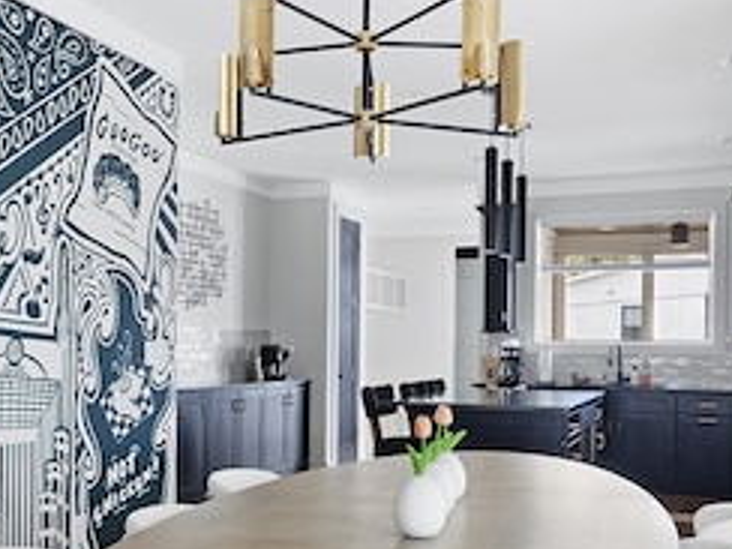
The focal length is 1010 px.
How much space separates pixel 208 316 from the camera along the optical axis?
8.19 m

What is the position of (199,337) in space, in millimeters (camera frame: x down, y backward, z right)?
(514, -8034, -1362)

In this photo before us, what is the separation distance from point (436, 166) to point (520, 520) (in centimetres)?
621

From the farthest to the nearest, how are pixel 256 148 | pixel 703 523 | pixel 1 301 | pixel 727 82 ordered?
pixel 256 148 > pixel 727 82 > pixel 1 301 > pixel 703 523

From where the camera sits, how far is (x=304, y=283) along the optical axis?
9216mm

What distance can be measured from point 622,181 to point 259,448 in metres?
3.78

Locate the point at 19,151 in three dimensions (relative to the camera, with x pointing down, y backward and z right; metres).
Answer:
(-0.49, -3.92, -1.39)

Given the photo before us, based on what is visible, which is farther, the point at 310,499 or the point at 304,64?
the point at 304,64

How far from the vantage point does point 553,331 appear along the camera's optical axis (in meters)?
9.23

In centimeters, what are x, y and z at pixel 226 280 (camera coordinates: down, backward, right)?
(6, -856, -121)

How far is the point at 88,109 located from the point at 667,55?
117 inches

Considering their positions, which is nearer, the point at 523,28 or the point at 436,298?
the point at 523,28

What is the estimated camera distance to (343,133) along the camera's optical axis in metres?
7.23

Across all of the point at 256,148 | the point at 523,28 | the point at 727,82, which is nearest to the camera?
the point at 523,28

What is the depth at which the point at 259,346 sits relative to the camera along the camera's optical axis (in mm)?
8940

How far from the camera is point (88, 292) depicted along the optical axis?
4.39 m

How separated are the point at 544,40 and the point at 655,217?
158 inches

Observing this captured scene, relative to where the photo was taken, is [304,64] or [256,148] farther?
[256,148]

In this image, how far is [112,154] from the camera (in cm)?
462

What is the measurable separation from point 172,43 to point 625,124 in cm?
327

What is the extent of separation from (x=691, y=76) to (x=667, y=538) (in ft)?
14.2

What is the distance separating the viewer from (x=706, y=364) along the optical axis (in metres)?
8.75

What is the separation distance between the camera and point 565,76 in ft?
19.2
